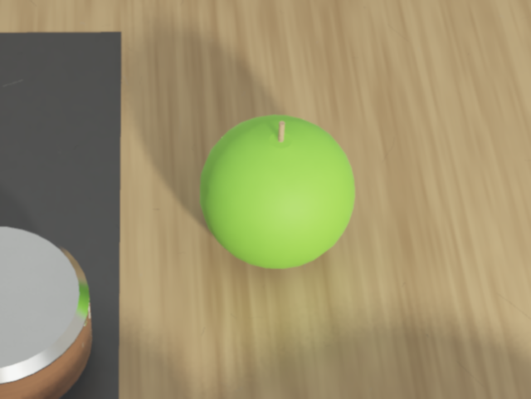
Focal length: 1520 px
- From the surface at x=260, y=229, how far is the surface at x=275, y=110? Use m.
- approx. 0.125 m
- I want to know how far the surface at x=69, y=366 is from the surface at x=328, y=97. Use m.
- approx. 0.220 m
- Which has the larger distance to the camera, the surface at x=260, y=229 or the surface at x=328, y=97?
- the surface at x=328, y=97
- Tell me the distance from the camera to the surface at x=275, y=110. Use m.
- approx. 0.758 m
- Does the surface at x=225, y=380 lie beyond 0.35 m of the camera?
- yes
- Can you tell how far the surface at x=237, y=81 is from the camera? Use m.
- approx. 0.771 m
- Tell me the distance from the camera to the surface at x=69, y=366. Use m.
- approx. 0.620 m
